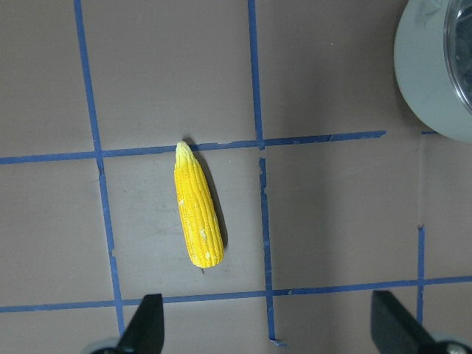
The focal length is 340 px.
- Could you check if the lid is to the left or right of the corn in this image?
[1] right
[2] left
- 1
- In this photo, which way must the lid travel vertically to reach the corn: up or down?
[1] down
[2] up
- 1
